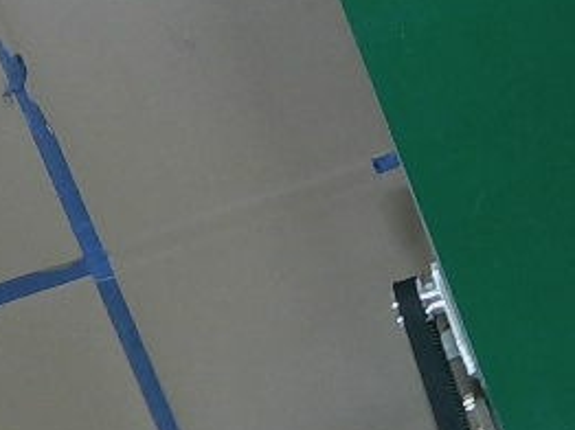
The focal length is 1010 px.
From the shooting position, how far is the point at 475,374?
39.9cm

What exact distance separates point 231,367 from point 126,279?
0.211ft

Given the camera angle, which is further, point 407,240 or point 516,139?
point 407,240

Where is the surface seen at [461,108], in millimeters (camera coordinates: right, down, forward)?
(63, -39, 365)

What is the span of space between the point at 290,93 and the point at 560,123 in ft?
0.433

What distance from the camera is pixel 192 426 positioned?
0.502 meters

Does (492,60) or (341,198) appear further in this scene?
(341,198)

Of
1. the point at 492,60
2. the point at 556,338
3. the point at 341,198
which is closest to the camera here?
the point at 492,60

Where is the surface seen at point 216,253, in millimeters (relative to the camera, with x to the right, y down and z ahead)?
(-32, 17, 475)

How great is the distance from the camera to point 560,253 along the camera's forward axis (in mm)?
374

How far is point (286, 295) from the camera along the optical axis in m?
0.475

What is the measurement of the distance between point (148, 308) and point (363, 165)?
0.123 meters

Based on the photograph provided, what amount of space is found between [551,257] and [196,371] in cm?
19.3

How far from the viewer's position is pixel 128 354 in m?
0.497

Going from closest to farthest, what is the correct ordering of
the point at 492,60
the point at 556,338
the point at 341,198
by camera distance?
the point at 492,60 < the point at 556,338 < the point at 341,198

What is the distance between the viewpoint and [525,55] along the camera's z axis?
14.01 inches

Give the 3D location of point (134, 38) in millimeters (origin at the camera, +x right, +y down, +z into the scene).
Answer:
(-67, -78, 451)

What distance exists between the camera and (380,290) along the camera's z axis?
1.532 feet

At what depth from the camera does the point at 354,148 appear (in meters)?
0.449

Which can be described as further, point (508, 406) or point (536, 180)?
point (508, 406)

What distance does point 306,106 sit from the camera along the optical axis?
0.447m

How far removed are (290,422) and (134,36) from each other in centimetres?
19.5

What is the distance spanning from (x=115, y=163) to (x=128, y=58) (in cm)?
4.9
